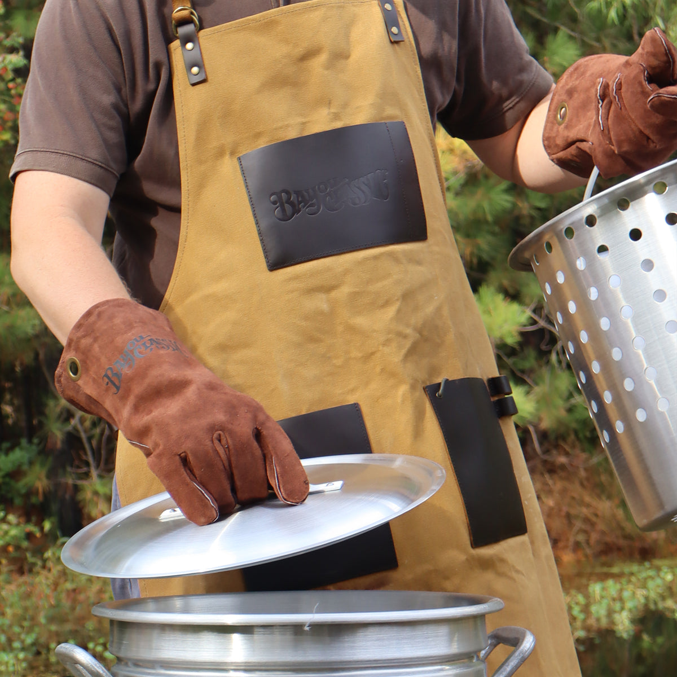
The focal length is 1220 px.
Can you estimate how wide the black leather tool pocket at pixel (335, 555) actually is in centimeters?
Answer:
16.7
camera to the aluminum pot lid distance pls
[centimeters]
Answer:
112.7
